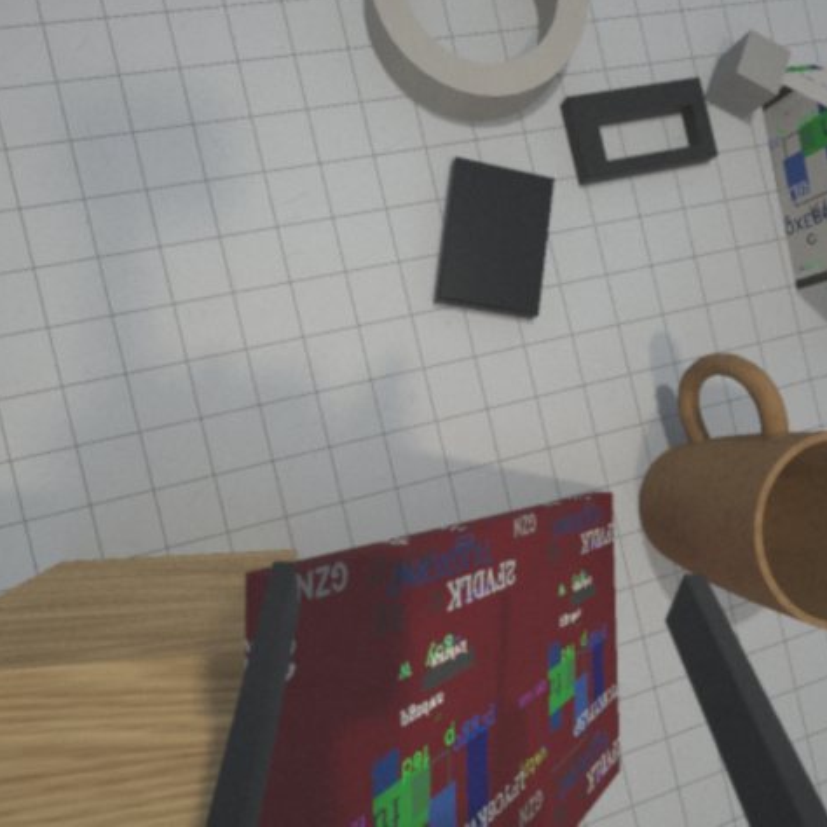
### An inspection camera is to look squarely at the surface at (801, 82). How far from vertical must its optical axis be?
43 degrees.

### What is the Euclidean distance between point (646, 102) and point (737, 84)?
48 millimeters.

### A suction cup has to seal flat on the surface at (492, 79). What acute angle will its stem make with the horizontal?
90 degrees.

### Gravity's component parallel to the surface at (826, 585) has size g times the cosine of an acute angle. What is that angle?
1 degree.

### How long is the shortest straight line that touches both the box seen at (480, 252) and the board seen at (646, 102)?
18 millimeters.

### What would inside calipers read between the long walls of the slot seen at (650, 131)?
22 millimeters.

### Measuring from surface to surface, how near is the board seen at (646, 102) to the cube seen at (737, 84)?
7 millimeters.

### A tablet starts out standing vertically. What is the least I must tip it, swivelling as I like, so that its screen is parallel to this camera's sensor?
79 degrees.

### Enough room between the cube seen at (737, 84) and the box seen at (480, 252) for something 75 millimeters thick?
Yes.

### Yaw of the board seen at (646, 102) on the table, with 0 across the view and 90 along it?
14 degrees.

